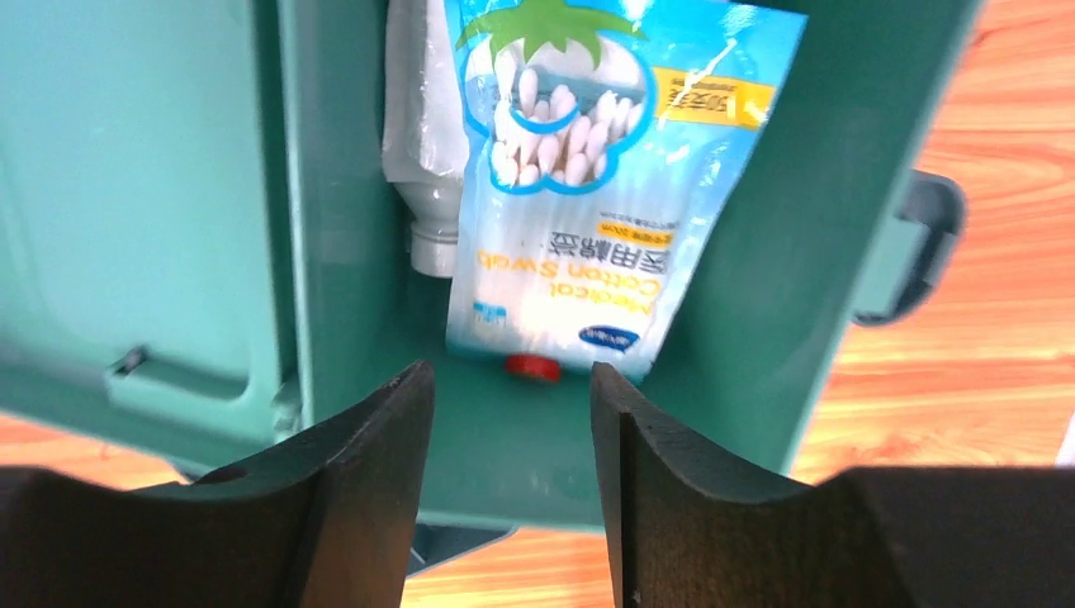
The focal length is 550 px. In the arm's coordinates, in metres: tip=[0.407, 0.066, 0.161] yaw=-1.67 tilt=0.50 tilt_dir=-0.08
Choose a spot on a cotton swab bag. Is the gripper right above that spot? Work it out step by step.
Cotton swab bag: at (617, 89)
Going straight down, the gripper lands at: (519, 291)
Offset right in the picture ≈ 0.030 m
Offset up in the picture ≈ 0.072 m
Picture right, in the arm's axes = (cos(yaw), sin(yaw)) = (cos(-1.67), sin(-1.67)) = (-0.099, -0.995)
Picture up, in the arm's axes = (-sin(yaw), cos(yaw)) = (0.995, -0.099)
Move = offset right * picture right + offset up * picture up = 0.030 * (-0.099, -0.995) + 0.072 * (0.995, -0.099) = (0.069, -0.037) m
Goal = tip + move = (0.407, 0.066) + (0.069, -0.037) = (0.476, 0.029) m
Length of the move = sqrt(0.069^2 + (-0.037)^2) = 0.078 m
Lined up (within 0.02 m)? 0.078 >= 0.02, so no
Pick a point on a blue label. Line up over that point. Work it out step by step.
Blue label: at (606, 336)
Going straight down, the gripper lands at: (519, 291)
Offset right in the picture ≈ 0.036 m
Offset up in the picture ≈ -0.024 m
Picture right, in the arm's axes = (cos(yaw), sin(yaw)) = (cos(-1.67), sin(-1.67)) = (-0.099, -0.995)
Picture up, in the arm's axes = (-sin(yaw), cos(yaw)) = (0.995, -0.099)
Move = offset right * picture right + offset up * picture up = 0.036 * (-0.099, -0.995) + (-0.024) * (0.995, -0.099) = (-0.027, -0.033) m
Goal = tip + move = (0.407, 0.066) + (-0.027, -0.033) = (0.380, 0.033) m
Length of the move = sqrt((-0.027)^2 + (-0.033)^2) = 0.043 m
Lined up before the move (within 0.02 m)? 0.043 >= 0.02, so no
